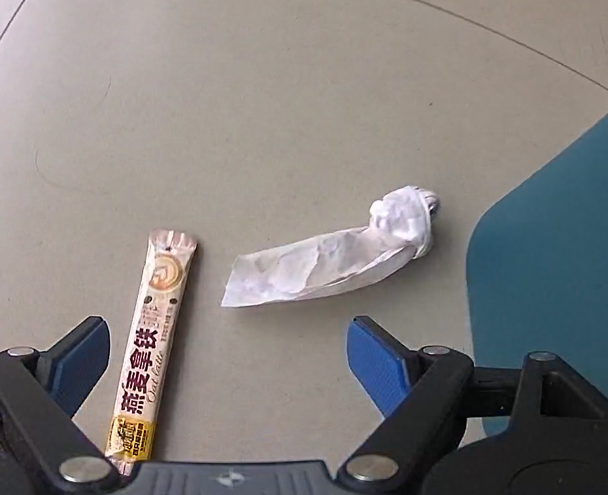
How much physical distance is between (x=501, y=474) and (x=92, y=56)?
0.350 metres

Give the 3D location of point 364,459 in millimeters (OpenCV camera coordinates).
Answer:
(9, 31, 66)

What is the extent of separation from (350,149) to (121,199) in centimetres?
15.6

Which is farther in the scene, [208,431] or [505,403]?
[208,431]

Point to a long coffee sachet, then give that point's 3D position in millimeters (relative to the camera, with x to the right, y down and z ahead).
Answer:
[154, 348], at (-83, 59, 267)

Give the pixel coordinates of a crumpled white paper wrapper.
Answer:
(333, 260)

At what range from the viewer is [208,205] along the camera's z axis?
302 millimetres

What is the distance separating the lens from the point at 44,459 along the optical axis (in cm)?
5.9

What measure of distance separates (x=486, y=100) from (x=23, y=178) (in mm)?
353

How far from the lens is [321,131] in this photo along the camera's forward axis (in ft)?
1.085

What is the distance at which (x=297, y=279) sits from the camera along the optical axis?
28.1 cm

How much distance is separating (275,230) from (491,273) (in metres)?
0.139

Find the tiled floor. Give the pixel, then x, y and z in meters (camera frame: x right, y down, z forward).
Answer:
(169,34), at (-0.096, -0.156, 0.327)

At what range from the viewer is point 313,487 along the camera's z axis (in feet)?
0.198

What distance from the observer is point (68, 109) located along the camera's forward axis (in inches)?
11.72

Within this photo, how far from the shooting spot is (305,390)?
0.939 feet

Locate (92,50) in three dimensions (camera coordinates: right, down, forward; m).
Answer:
(-0.151, -0.142, 0.312)

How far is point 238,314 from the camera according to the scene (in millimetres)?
289

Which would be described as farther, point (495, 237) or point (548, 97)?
point (548, 97)

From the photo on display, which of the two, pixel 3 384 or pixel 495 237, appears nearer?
pixel 3 384
